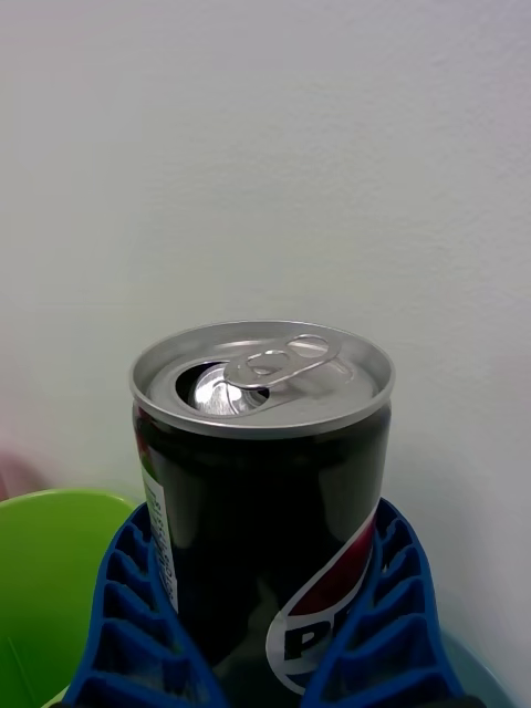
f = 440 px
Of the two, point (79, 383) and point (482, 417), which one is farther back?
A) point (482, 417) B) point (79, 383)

B

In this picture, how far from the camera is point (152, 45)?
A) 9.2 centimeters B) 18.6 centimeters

B

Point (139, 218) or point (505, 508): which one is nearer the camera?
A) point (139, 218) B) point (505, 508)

B

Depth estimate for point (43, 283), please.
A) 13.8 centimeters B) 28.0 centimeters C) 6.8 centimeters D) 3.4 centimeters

B

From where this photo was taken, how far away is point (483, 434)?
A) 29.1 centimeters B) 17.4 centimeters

B

